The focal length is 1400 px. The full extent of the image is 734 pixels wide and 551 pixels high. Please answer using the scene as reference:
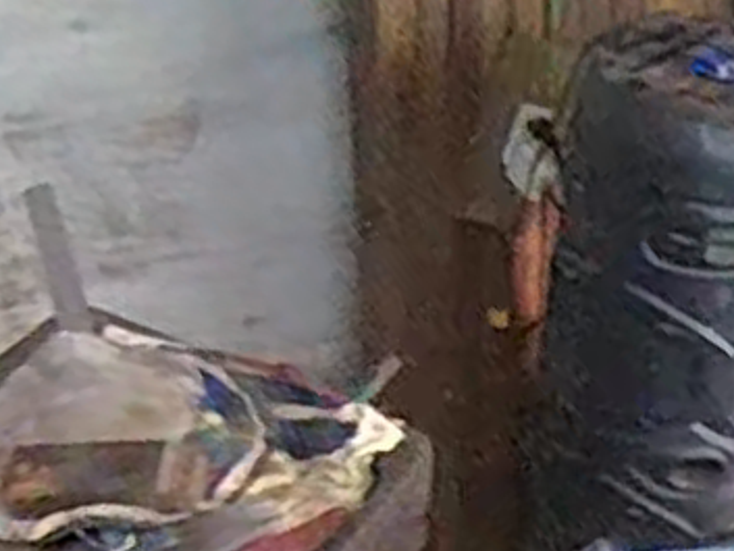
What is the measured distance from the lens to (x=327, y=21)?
168.2 cm

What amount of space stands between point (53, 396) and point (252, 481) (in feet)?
0.435

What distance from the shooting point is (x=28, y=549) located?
2.326ft

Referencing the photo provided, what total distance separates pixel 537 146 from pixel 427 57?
0.271 meters

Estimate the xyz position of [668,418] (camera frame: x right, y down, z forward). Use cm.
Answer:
(30.7, 14.6, 140.3)

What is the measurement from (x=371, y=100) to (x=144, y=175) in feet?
0.968

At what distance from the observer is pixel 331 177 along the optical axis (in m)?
1.833

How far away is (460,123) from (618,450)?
51.8 cm

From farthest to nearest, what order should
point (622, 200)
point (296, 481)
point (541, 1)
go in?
point (541, 1)
point (622, 200)
point (296, 481)

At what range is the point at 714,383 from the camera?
4.483ft

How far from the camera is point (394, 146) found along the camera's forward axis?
1.798m

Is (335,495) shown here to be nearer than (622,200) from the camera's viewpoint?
Yes

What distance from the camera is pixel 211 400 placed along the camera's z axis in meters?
0.792

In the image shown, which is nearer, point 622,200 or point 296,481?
point 296,481

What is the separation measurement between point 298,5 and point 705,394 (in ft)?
2.197

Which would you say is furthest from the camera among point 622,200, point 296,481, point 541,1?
point 541,1

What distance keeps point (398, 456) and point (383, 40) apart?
0.953 metres

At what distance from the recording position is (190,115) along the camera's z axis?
174.5cm

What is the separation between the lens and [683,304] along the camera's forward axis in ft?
4.386

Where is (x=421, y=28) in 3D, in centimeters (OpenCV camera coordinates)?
(6.5, -29.2, 166.5)

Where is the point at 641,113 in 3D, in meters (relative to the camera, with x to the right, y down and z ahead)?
(0.273, -0.162, 1.384)

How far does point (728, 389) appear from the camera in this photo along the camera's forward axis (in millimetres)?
1365
